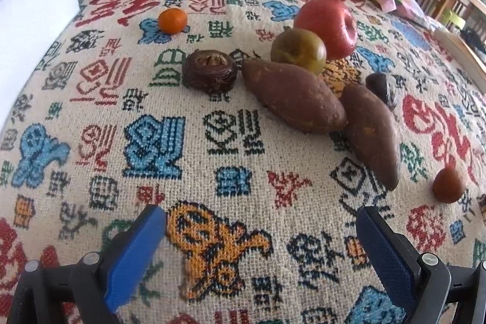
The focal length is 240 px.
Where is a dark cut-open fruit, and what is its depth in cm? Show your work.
Location: (210, 70)
Edges: (182, 64), (236, 77)
Size in the image = sqrt((236 - 182)^2 + (77 - 64)^2) = 56 px
Real size ≈ 4.3 cm
Distance = focal length * real size / size in the image = 240 * 4.3 / 56 = 18.4 cm
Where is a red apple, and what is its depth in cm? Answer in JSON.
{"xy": [327, 25], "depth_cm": 19.4}
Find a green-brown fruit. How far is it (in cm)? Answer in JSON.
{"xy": [298, 51], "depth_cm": 18.0}
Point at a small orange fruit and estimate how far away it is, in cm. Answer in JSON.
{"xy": [447, 185], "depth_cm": 15.2}
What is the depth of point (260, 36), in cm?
24.7
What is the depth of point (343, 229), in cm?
13.9
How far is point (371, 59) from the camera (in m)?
0.268
